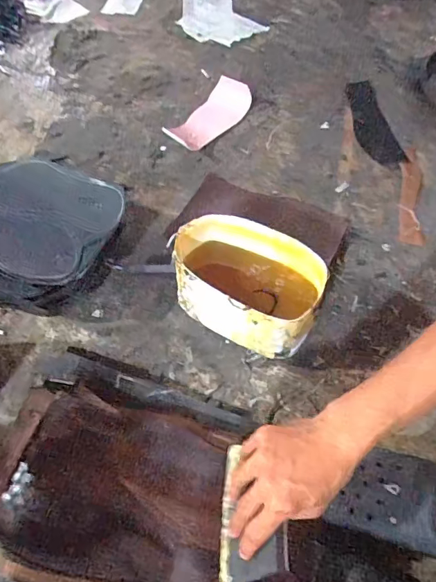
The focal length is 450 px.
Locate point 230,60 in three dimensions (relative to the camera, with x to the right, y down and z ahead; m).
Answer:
(0.029, -0.505, 0.992)

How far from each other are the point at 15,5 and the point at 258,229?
90.0cm

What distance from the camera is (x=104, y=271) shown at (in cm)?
70.7

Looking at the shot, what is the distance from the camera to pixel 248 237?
2.018 ft

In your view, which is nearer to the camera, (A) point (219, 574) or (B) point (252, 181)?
(A) point (219, 574)

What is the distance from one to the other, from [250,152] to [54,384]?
534mm

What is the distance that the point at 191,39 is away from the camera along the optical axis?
1.04 meters

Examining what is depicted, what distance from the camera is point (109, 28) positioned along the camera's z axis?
3.482 feet

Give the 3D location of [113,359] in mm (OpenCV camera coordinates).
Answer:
(-147, 98, 641)

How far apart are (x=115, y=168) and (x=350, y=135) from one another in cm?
44.5

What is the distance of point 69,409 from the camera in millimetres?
560

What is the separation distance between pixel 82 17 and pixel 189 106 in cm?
37.9

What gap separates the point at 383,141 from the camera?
0.84 m

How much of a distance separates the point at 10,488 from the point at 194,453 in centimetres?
21.0

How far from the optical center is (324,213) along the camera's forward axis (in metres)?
0.78

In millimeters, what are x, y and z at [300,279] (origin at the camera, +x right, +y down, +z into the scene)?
(114, -15, 613)

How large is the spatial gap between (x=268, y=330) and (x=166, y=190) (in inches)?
15.27

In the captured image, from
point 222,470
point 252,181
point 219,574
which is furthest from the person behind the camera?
point 252,181

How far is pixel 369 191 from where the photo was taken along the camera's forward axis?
0.79 metres

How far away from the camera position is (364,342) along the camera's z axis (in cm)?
64.5

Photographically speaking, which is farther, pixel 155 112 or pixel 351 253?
pixel 155 112

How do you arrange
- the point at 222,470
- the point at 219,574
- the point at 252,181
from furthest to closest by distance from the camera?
the point at 252,181, the point at 222,470, the point at 219,574

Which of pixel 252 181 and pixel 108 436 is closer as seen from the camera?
pixel 108 436
